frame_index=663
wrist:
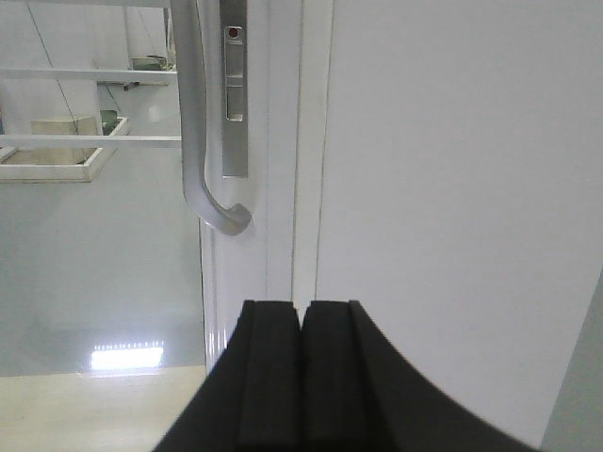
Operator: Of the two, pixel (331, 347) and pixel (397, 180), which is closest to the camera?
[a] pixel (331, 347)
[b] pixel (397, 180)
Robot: a
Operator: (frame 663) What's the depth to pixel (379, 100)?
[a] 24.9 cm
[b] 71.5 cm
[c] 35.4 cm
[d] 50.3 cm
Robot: d
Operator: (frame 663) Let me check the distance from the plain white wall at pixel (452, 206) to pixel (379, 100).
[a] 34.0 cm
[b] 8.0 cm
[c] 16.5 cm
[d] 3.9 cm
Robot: c
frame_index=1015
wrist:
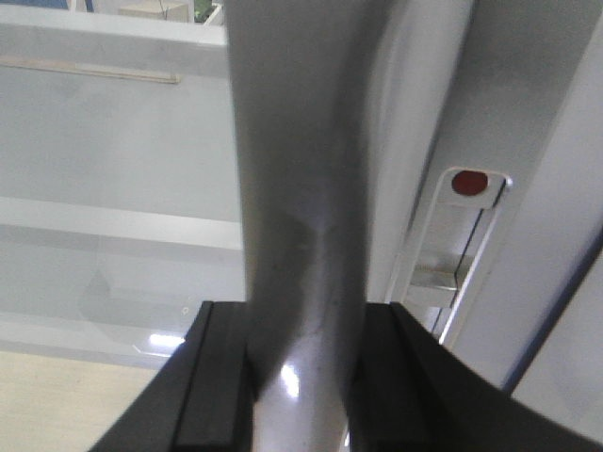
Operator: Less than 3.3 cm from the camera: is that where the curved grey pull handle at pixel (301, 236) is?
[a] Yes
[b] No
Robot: b
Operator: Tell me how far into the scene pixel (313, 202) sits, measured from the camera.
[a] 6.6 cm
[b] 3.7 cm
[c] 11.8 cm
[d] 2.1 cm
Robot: a
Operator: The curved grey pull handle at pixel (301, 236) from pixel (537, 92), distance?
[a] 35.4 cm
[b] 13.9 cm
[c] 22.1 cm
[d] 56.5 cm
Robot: b
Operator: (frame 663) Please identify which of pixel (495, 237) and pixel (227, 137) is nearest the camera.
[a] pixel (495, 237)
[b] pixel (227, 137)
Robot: b
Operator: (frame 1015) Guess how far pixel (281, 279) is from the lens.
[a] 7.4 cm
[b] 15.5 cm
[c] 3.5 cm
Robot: a
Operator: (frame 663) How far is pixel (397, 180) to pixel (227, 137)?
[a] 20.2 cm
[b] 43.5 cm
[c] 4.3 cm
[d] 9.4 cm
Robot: a
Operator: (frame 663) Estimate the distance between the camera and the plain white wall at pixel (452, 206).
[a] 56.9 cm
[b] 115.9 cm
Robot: a
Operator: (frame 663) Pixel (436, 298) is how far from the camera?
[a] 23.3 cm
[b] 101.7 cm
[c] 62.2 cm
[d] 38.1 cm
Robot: c
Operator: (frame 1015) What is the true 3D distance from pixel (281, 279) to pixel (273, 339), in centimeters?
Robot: 1.4 cm.
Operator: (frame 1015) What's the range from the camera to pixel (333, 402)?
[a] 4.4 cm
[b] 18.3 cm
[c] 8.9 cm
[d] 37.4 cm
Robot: c
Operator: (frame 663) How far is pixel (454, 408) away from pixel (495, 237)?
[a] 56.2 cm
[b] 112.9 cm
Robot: a
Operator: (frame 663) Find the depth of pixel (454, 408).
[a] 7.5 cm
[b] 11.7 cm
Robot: a
